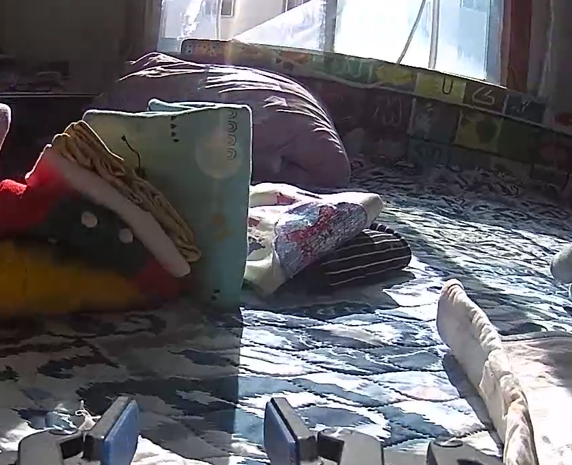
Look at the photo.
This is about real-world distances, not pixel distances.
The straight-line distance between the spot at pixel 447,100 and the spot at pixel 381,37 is 0.33 meters.
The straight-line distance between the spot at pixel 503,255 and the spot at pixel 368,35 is 1.18 meters.
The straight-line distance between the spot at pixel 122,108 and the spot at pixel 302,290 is 0.91 meters.
